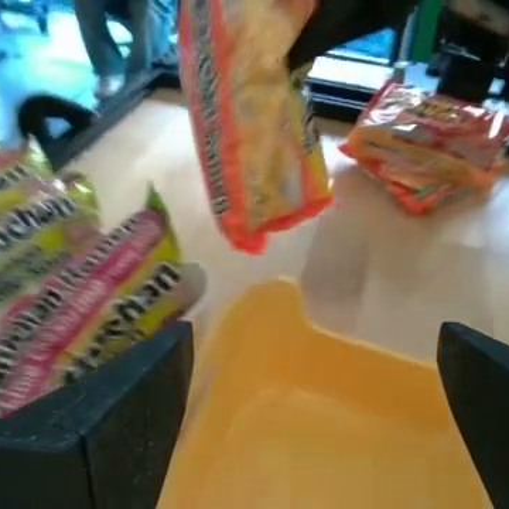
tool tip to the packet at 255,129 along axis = 14.1 cm
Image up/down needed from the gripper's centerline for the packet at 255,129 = up
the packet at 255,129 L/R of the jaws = left
